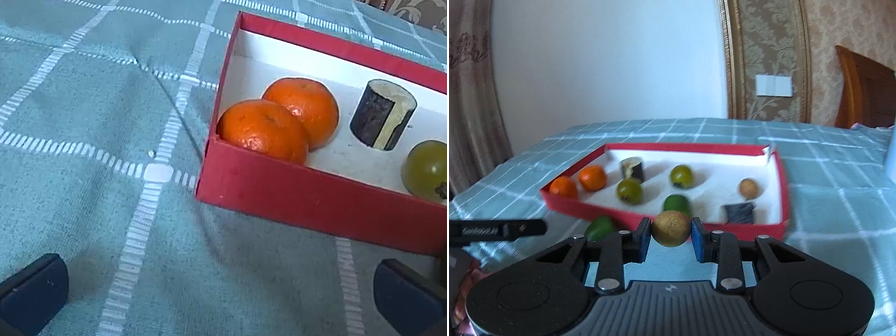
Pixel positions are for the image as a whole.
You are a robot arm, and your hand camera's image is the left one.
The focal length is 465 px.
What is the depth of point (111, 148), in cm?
22.0
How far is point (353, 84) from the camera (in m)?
0.351
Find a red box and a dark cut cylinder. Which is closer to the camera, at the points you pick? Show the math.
Red box: pixel (358, 215), depth ≈ 19.5 cm
Dark cut cylinder: pixel (380, 114), depth ≈ 26.6 cm
Comparison: 19.5 < 26.6
Closer to the camera: red box
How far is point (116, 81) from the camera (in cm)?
27.5
